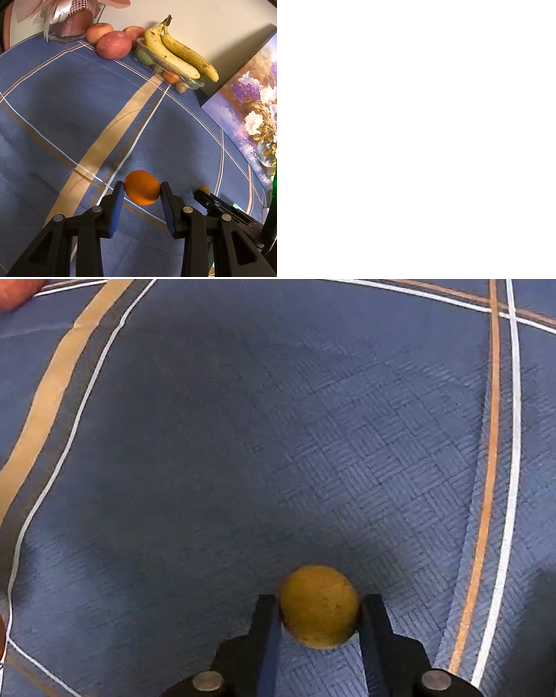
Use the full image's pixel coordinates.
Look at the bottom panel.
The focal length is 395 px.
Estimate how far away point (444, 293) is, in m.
0.167
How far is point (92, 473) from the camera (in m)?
0.158
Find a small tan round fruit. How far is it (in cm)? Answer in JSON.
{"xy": [319, 606], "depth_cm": 11.4}
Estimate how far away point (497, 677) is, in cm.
11.7
